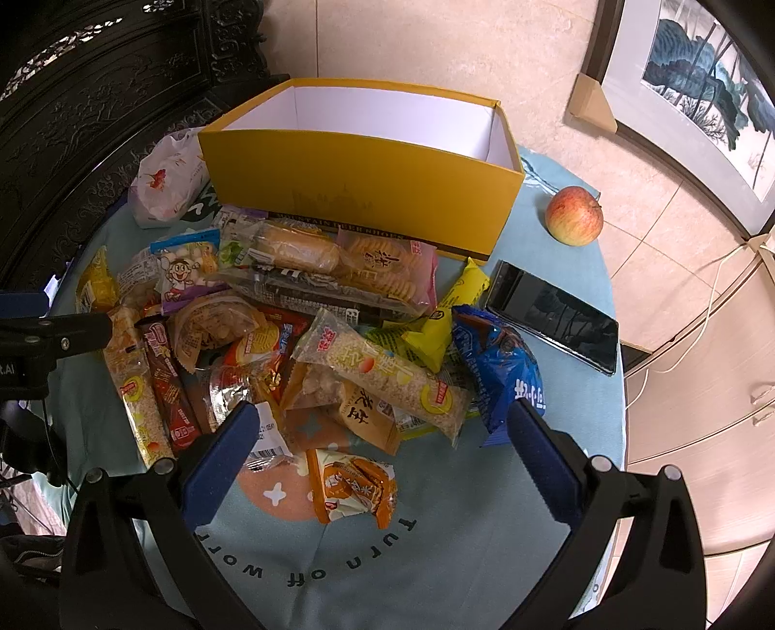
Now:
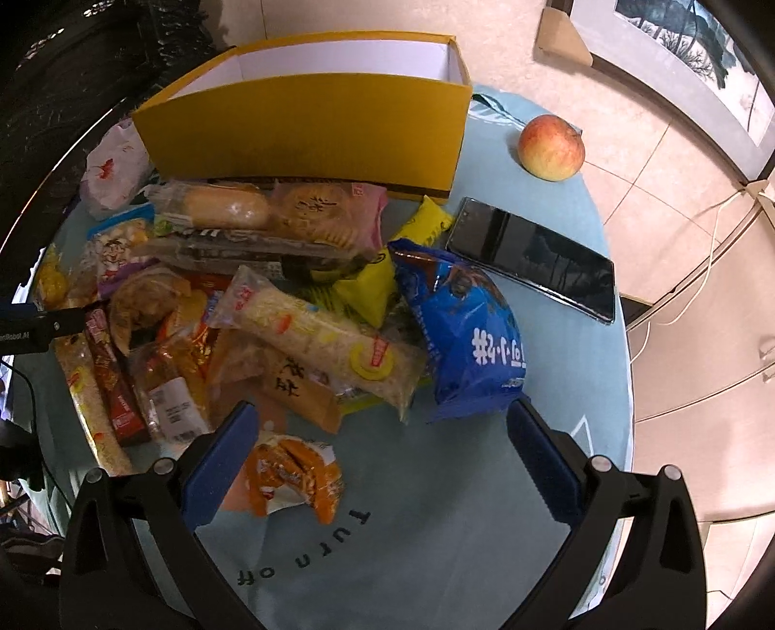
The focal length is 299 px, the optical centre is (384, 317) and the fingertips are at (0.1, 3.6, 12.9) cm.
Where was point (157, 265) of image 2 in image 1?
[227, 292]
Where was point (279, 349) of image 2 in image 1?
[357, 384]
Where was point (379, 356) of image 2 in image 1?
[442, 395]
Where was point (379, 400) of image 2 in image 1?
[434, 429]
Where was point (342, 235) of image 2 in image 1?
[402, 289]
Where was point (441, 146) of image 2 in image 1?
[489, 220]
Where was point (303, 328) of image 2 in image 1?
[384, 370]
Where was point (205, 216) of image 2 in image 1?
[285, 257]
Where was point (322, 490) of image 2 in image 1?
[385, 500]
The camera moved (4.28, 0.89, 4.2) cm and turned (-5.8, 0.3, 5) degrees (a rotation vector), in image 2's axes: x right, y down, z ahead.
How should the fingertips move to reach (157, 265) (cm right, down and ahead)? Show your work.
Match in image 1: (227, 292)
Lens distortion: too large to triangulate
Depth ≈ 17.9 cm
Right of the camera ≈ -17.5 cm
Down from the camera ≈ -4.0 cm
From the fingertips = (right, down, depth) − fingertips = (-17.5, -4.0, 17.9) − (0.1, 3.6, 12.9) = (-17.6, -7.6, 5.0) cm
Between the fingers? no
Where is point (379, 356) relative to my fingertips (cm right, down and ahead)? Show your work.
Match in image 1: (442, 395)
Lens distortion: small
Corrected for the turn = (442, 395) rotated by (5.8, -0.3, -5) degrees = (444, 358)
Parallax in x = 444 − 379 = 65 px
Pixels from centre = 444 − 384 = 60 px
Depth = (focal length × move right − pixels from centre × move ahead) ÷ parallax = (299 × 4.28 − 60 × 4.2) ÷ 65 = (1279.72 − 252) ÷ 65 = 1027.72 ÷ 65 = 15.8 cm
Right of the camera = (x − centre x) × depth ÷ focal length = (379 − 384) × 15.8 ÷ 299 = -0.3 cm
Down from the camera = (y − centre y) × depth ÷ focal length = (356 − 317) × 15.8 ÷ 299 = 2.1 cm
From the fingertips = (right, down, depth) − fingertips = (-0.3, 2.1, 15.8) − (0.1, 3.6, 12.9) = (-0.4, -1.5, 2.9) cm
Between the fingers? no
